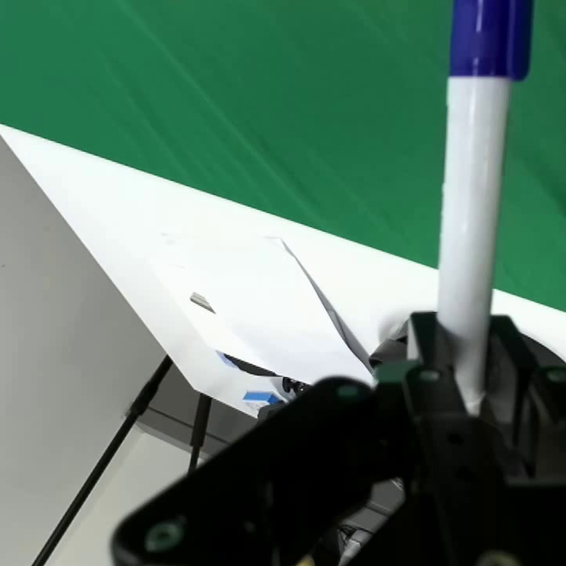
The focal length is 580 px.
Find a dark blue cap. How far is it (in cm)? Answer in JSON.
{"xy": [485, 34], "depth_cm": 12.9}
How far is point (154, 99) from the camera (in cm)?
43.7
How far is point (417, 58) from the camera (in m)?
0.304
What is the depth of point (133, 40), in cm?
39.3
